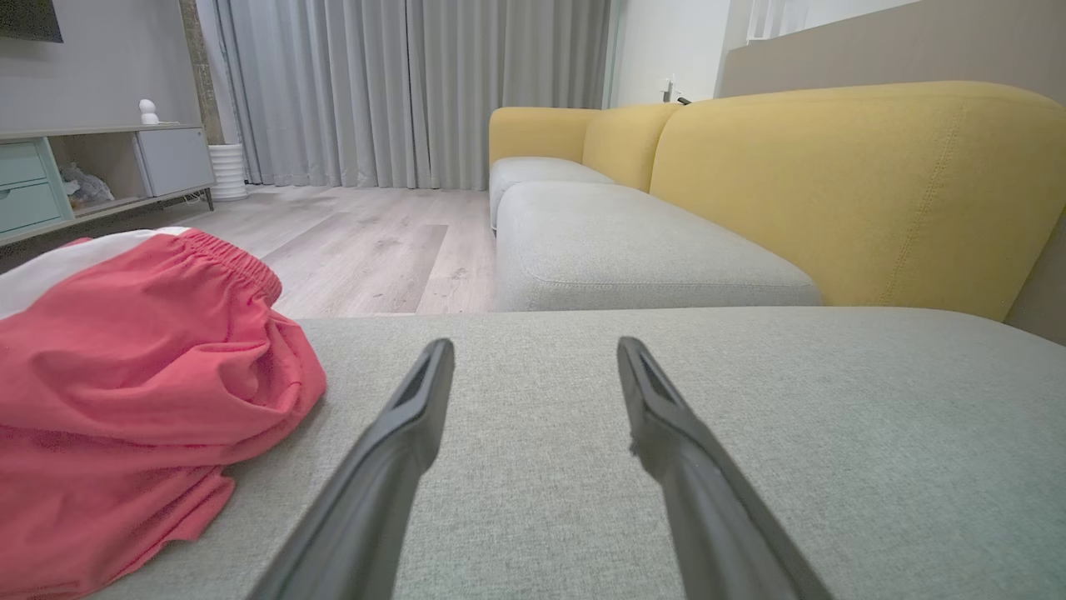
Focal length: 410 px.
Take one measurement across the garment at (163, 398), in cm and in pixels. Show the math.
Actual size ≈ 16.2 cm
Edges: (163, 227), (163, 547)
Size in the image = 547 - 227 = 320 px
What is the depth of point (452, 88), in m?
3.24
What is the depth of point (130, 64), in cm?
214.2
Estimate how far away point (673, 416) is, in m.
0.08
